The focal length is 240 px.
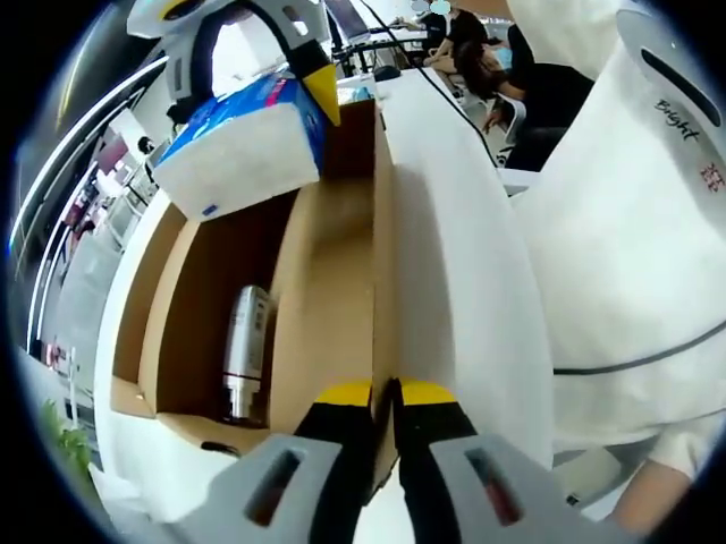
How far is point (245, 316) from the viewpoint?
18.7 cm

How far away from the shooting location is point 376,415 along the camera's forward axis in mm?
85

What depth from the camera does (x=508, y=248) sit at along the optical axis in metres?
0.193

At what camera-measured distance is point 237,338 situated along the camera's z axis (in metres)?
0.178

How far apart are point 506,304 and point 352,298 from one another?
0.129 metres

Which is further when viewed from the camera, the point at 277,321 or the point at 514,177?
the point at 514,177

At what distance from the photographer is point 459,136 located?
0.941ft

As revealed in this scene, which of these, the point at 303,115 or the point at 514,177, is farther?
the point at 514,177

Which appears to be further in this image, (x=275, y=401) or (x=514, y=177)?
(x=514, y=177)

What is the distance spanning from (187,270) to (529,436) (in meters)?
0.295

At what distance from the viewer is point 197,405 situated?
5.19 inches

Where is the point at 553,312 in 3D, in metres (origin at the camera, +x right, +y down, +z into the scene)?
(0.142, 0.030, 0.158)

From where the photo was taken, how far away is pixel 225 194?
0.111 m

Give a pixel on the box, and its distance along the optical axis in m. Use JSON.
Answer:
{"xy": [182, 296], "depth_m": 0.143}

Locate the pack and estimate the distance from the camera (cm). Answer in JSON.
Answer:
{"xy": [244, 147], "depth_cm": 9.1}

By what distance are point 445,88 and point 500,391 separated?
1.816 feet

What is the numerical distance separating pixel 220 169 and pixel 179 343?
0.447 feet

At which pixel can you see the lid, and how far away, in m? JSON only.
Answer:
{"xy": [335, 300], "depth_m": 0.208}

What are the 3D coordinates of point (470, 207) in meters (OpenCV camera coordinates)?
(0.091, -0.069, 0.224)

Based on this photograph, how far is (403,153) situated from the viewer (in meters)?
0.290
